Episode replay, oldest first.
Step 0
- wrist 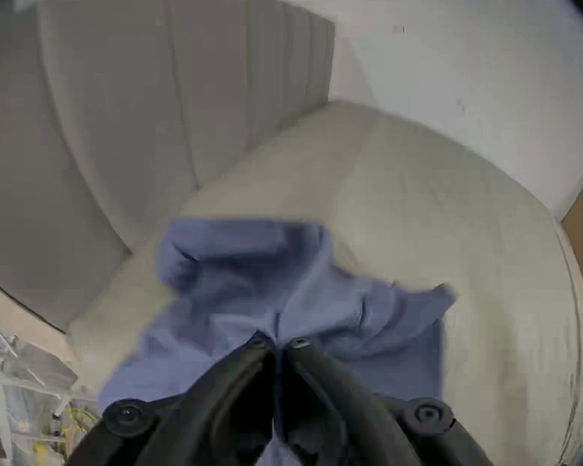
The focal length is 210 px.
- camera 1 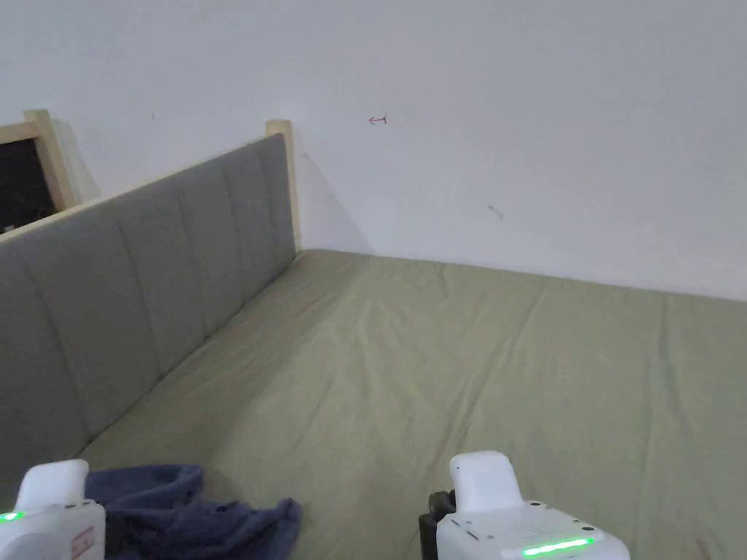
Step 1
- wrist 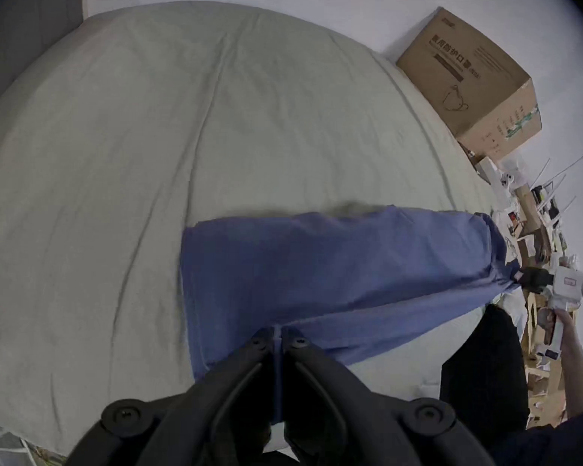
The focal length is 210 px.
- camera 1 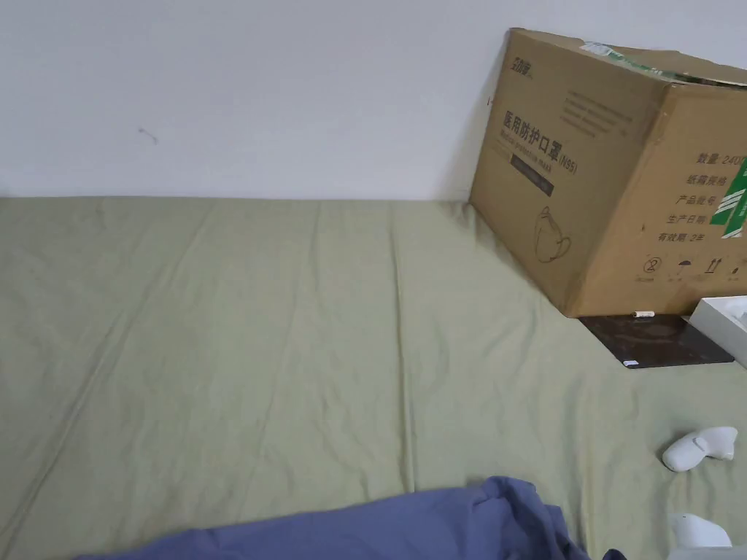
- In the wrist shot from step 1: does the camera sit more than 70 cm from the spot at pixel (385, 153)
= no
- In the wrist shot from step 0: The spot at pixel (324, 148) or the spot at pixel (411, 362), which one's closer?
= spot at pixel (411, 362)
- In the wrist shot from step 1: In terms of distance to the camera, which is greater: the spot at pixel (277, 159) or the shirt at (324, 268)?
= spot at pixel (277, 159)
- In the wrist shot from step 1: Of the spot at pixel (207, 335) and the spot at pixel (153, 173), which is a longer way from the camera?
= spot at pixel (153, 173)
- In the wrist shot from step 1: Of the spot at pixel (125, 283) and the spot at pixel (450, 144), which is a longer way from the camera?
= spot at pixel (450, 144)
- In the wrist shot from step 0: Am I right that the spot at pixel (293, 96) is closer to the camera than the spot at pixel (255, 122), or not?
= no
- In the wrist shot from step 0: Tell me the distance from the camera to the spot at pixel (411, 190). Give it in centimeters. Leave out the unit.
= 38.2
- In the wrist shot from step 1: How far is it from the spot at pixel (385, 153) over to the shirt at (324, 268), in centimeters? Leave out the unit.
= 24.6
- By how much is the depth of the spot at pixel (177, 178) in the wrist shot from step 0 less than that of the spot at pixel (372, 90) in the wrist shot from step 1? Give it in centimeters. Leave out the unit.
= 14.9
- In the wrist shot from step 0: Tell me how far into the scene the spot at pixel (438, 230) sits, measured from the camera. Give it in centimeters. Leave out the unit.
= 31.4
